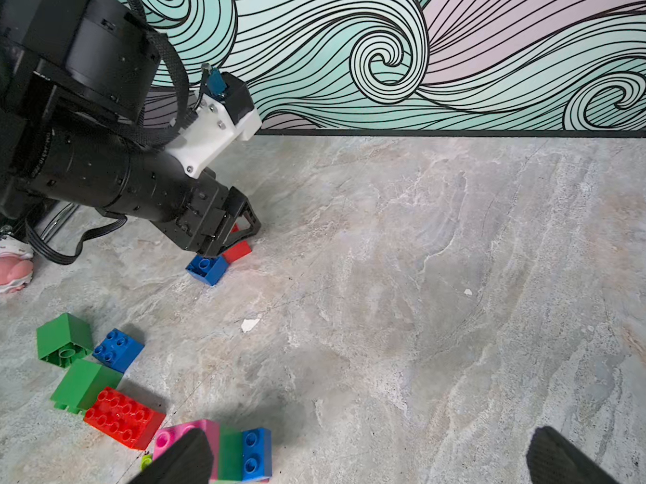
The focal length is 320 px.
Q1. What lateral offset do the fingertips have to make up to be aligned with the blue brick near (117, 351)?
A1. 10.3 in to the left.

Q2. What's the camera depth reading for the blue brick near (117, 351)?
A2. Around 13.5 in.

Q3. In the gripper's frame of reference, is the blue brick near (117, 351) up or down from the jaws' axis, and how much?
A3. 5.7 in down.

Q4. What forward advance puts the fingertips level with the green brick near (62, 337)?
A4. Around 8.2 in.

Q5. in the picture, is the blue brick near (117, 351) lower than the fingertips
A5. No.

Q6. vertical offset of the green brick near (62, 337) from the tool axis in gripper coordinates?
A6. 5.2 in down.

